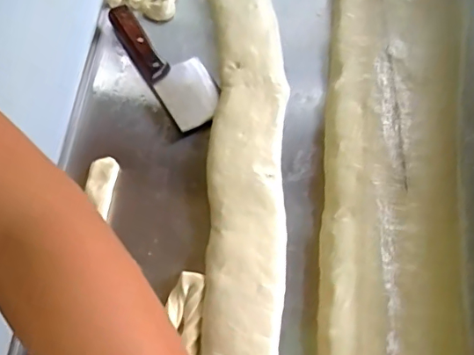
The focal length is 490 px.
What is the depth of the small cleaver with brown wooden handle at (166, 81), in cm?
61.9
